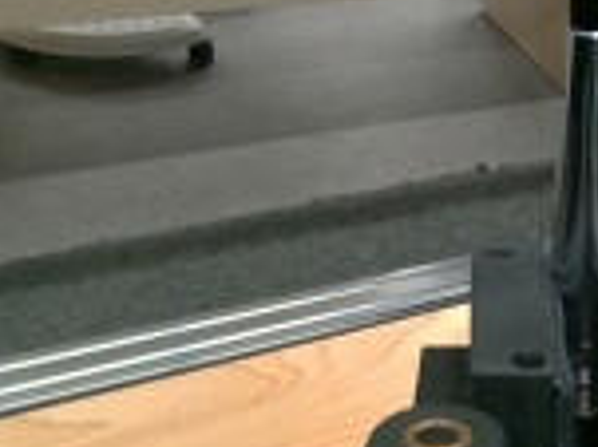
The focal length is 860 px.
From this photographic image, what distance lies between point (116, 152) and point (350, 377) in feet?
4.209

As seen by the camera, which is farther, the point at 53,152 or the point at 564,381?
the point at 53,152

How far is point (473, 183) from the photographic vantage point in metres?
1.518

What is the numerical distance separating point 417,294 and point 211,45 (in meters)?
0.871

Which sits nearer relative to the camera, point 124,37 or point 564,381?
point 564,381

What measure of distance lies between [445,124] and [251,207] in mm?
442

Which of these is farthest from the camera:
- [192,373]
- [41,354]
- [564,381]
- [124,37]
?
[124,37]

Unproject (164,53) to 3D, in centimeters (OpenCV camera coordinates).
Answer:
(-26.2, -35.0, 188.7)

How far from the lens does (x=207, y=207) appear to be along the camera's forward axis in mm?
1484

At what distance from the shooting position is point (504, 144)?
5.301ft

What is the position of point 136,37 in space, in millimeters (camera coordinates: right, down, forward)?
(-289, -348, 1728)

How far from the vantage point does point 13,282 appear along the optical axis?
1354 mm

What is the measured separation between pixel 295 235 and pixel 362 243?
0.108 meters

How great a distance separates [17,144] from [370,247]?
66.2cm

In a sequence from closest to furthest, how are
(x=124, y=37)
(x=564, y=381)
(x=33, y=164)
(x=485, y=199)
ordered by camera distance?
(x=564, y=381)
(x=485, y=199)
(x=33, y=164)
(x=124, y=37)

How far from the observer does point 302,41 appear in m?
1.949

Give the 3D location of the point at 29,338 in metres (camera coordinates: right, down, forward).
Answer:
(-0.355, 0.158, 1.272)

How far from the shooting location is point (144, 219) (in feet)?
4.800

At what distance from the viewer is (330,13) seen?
6.755ft

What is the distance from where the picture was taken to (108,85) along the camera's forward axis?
1802 mm

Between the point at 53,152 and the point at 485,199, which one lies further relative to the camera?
the point at 53,152

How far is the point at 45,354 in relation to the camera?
1.246 meters

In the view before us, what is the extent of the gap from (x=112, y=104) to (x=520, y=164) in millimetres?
776
